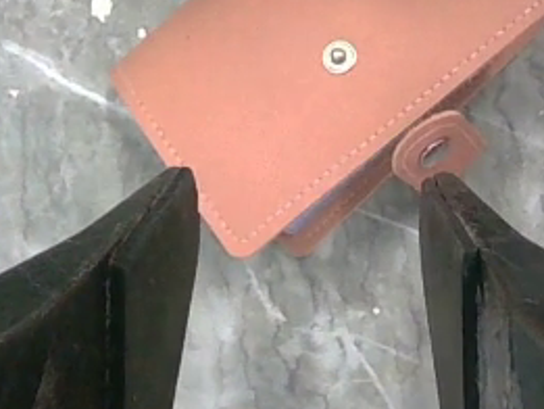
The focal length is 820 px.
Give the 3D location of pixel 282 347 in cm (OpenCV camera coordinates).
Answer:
(0.4, 4.1, 25.0)

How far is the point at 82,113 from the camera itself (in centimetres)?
25.4

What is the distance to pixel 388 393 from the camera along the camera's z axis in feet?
0.81

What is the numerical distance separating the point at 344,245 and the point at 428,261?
0.364 feet

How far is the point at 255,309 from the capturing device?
0.25 m

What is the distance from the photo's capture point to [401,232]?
0.799 feet

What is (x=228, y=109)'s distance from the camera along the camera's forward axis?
0.21 meters

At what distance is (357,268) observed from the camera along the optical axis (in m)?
0.25

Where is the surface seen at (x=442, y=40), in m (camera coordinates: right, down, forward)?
(0.043, -0.041, 0.199)

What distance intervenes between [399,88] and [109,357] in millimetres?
121

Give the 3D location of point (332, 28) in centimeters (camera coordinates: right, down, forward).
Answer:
(1.6, -4.5, 20.8)

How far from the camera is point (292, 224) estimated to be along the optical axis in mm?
211

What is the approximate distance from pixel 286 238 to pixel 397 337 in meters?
0.05

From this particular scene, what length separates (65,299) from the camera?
9.3 centimetres

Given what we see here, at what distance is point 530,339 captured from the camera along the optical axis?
0.07m

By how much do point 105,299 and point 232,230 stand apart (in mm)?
111
